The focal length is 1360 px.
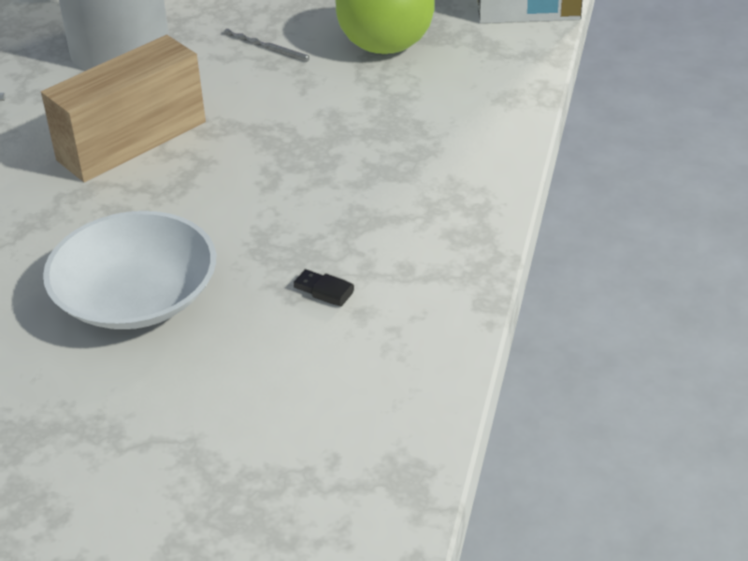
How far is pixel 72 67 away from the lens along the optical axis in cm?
87.9

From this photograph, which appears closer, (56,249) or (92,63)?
(56,249)

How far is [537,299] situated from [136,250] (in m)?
1.002

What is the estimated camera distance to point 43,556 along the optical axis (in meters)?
0.586

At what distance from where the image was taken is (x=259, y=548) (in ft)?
1.922

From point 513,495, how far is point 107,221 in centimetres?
81.8

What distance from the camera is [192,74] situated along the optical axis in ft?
2.631

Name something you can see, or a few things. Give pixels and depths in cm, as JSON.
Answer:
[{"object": "bowl", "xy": [130, 269], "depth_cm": 72.1}]

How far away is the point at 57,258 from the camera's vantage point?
2.310 feet

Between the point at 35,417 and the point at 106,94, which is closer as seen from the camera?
the point at 35,417

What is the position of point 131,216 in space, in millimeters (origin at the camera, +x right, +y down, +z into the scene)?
(-130, -34, 727)

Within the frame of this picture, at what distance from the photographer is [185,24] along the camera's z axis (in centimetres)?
91.5

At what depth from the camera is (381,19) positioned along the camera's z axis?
0.843m

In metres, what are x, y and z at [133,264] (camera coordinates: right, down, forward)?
(-0.128, -0.009, 0.724)

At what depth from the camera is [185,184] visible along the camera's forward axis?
0.782 m

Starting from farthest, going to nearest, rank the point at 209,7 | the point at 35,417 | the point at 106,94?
the point at 209,7, the point at 106,94, the point at 35,417

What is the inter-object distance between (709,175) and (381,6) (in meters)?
1.109

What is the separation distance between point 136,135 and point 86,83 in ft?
0.137
